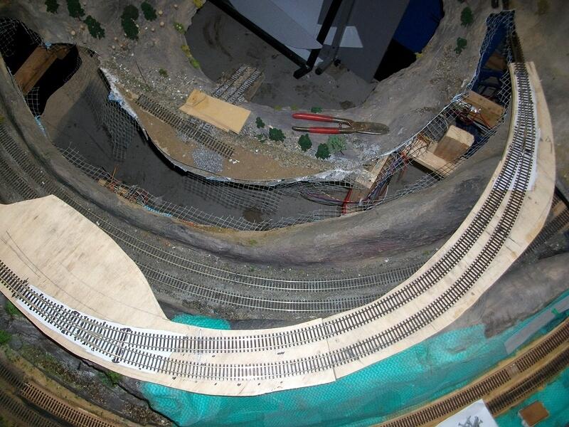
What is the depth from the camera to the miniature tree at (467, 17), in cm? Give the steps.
Opposite edges: (467, 6), (466, 26)
True size across the line of sight: about 5.4 cm
Size in the image = sqrt((467 - 466)^2 + (26 - 6)^2) = 20 px
Focal length: about 530 px
Depth = focal length * true size / size in the image = 530 * 5.4 / 20 = 143.1 cm
